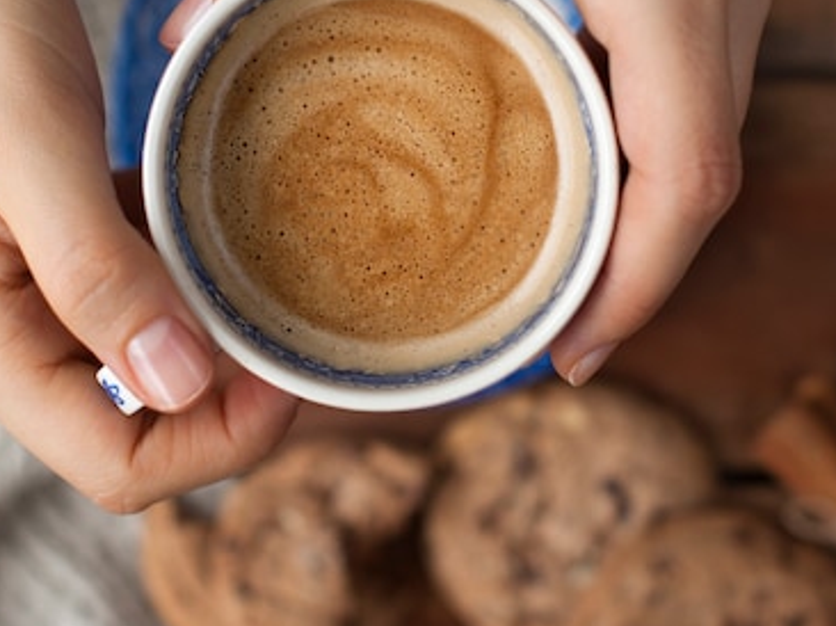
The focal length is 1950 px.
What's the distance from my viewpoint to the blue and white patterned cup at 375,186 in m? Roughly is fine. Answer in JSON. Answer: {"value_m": 0.35}
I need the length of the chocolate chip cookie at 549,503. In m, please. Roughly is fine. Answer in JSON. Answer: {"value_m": 0.07}
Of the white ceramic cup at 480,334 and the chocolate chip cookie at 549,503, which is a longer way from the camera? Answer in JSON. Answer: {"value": "chocolate chip cookie"}
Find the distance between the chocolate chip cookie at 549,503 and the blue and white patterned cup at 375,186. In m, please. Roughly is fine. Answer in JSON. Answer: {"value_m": 0.14}
